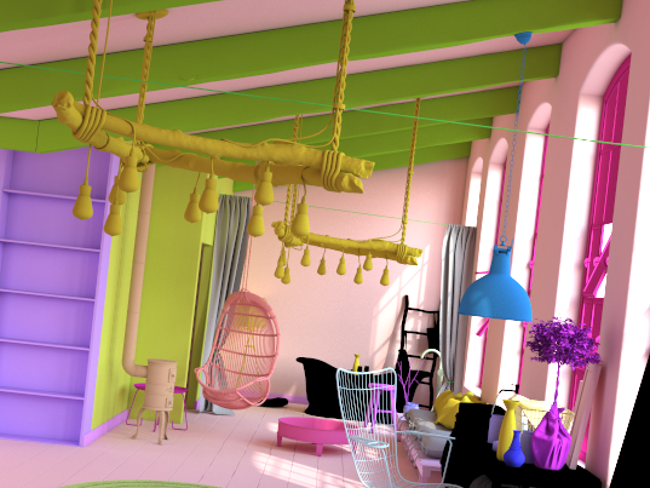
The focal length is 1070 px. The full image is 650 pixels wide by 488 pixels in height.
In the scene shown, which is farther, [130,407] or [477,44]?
[130,407]

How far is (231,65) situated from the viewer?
7.44 meters

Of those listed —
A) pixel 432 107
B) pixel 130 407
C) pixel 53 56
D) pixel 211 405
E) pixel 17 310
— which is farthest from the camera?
pixel 211 405

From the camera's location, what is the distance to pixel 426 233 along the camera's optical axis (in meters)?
15.7

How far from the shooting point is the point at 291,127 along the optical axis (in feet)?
37.7

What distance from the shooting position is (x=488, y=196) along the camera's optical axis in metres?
13.4

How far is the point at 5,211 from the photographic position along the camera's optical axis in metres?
10.4

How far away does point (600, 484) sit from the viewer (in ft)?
20.9

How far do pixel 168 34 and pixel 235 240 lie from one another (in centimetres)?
681

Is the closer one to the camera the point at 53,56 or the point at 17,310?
the point at 53,56

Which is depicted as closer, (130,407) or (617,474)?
(617,474)

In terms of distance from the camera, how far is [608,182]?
8113 mm

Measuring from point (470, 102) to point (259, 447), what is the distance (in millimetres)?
4290

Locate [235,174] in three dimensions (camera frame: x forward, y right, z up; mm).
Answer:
(6255, -517, 397)

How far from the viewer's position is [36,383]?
10.4 meters

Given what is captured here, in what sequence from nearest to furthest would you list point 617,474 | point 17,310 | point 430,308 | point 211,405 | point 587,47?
point 617,474 < point 587,47 < point 17,310 < point 211,405 < point 430,308

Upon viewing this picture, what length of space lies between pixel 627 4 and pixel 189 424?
23.8ft

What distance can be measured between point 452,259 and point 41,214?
546cm

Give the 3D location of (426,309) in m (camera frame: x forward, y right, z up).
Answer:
(15.63, 1.49, -0.96)

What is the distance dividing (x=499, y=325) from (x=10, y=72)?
5.76 m

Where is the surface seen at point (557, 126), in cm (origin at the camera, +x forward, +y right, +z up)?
(924, 200, 101)

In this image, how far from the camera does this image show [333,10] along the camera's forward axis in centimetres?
718

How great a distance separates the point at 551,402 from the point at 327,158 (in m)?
3.88
